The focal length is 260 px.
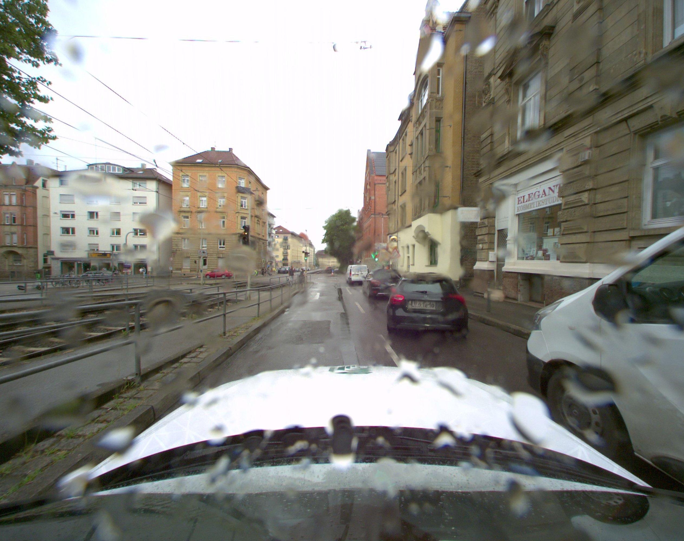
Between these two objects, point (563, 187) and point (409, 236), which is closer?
point (563, 187)

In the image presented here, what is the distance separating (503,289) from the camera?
9964 millimetres

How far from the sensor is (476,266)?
1171 cm

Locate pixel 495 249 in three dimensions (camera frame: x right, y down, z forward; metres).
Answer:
(6.53, -0.87, 10.93)

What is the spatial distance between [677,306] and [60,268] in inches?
2672

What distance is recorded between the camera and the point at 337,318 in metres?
8.05

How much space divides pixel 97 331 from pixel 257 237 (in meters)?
47.8

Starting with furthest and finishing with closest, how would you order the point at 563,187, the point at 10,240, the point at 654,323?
the point at 10,240, the point at 563,187, the point at 654,323

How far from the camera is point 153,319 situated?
911cm

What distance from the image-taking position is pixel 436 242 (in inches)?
650

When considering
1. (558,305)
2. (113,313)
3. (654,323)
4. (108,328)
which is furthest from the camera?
(113,313)

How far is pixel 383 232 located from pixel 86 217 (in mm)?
53274

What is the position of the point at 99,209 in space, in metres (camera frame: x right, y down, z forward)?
(-42.04, -10.48, 46.11)

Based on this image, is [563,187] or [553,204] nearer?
[563,187]

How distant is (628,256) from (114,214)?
6177 cm

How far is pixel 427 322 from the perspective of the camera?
547 cm

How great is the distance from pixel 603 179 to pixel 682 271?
686 cm

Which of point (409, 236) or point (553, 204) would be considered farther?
point (409, 236)

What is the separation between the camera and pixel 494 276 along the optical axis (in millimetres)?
10931

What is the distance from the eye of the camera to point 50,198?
159 ft

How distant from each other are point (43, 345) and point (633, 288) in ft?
32.8

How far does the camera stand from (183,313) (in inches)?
377

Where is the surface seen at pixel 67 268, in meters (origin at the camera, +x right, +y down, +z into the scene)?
(-48.82, -0.38, 47.58)
